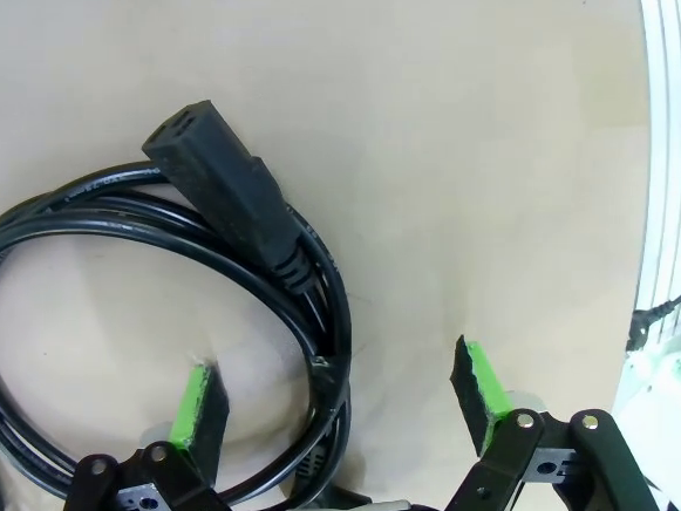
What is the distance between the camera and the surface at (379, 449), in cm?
17.1 centimetres
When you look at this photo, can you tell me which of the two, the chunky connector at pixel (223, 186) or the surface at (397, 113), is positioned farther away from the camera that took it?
The surface at (397, 113)
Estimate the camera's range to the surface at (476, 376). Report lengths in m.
0.119 metres
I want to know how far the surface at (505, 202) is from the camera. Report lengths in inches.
5.5 inches
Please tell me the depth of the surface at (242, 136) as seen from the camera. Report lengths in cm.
11.9 centimetres
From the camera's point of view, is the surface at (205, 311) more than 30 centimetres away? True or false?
False
